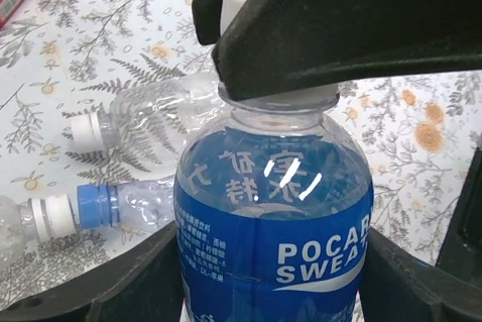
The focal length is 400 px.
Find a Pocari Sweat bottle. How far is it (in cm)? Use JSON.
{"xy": [273, 197], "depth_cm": 9.7}
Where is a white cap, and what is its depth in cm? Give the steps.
Location: (51, 210)
Opposite edges: (48, 197), (58, 237)
Apparent size = sqrt((58 - 48)^2 + (237 - 197)^2) = 41 px
Real size ≈ 2.8 cm
Distance = focal length * real size / apparent size = 400 * 2.8 / 41 = 27.3 cm
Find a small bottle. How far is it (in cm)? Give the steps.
Location: (138, 205)
Opposite edges: (124, 182), (129, 228)
Apparent size = sqrt((129 - 124)^2 + (228 - 182)^2) = 46 px
Real size ≈ 3.5 cm
Distance = focal length * real size / apparent size = 400 * 3.5 / 46 = 30.4 cm
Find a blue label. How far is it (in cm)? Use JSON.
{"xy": [270, 285], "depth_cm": 10.2}
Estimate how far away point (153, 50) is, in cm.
38.9
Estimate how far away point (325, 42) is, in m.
0.079
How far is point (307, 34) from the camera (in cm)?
7.7
